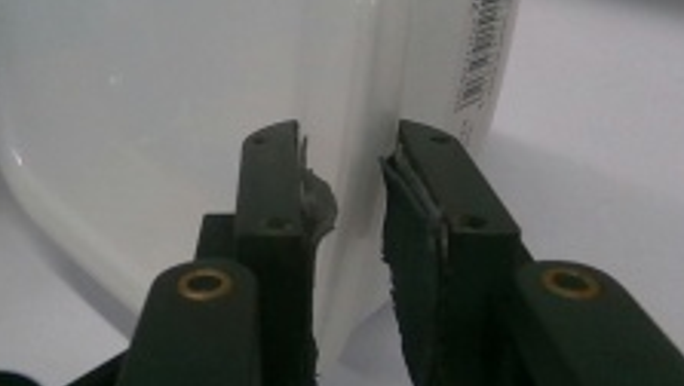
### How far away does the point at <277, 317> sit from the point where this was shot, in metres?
Looks like 0.075 metres.

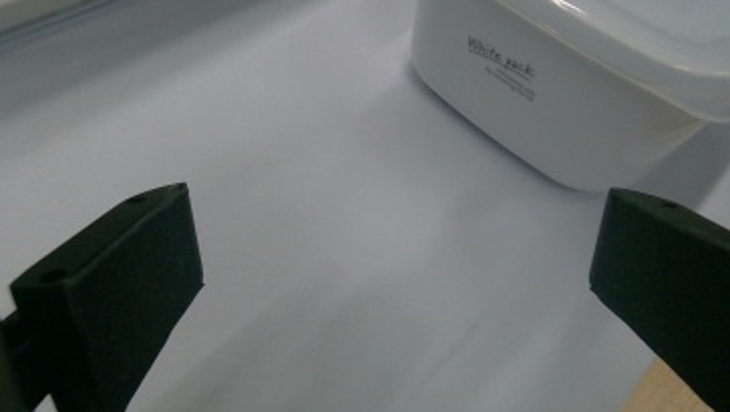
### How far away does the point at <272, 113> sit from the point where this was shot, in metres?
Looks like 0.172 metres.

